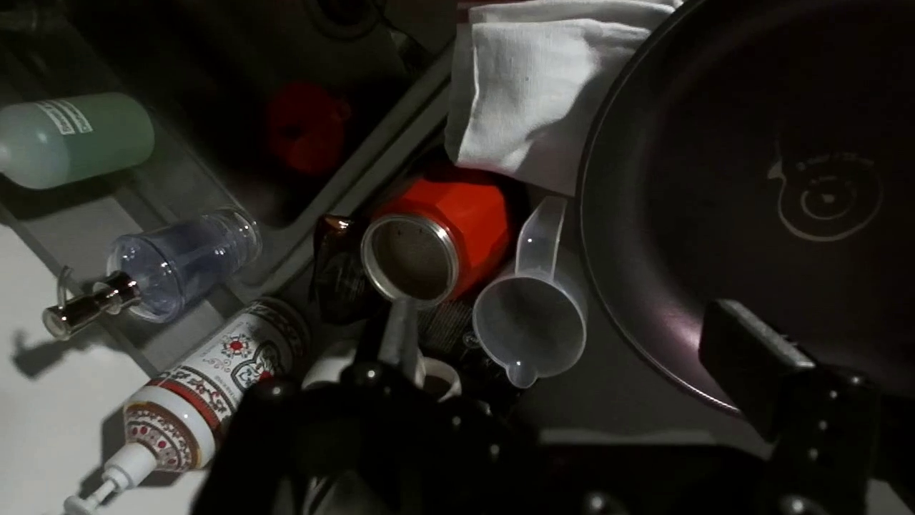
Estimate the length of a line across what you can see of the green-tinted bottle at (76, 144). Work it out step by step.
Physical size ≈ 8.0 cm
Edge pixels: (70, 97), (81, 180)
Size in the image = √((81 − 70)² + (180 − 97)²) = 84 px
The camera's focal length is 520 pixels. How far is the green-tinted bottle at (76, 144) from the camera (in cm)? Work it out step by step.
Depth = focal length × physical size ÷ size in the image = 520 × 8.0 ÷ 84 = 49.5 cm
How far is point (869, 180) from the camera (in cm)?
32.8
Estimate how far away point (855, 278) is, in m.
0.35
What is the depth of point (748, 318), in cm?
14.6
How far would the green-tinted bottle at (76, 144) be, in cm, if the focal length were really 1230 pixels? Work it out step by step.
Depth = focal length × physical size ÷ size in the image = 1230 × 8.0 ÷ 84 = 117.1 cm
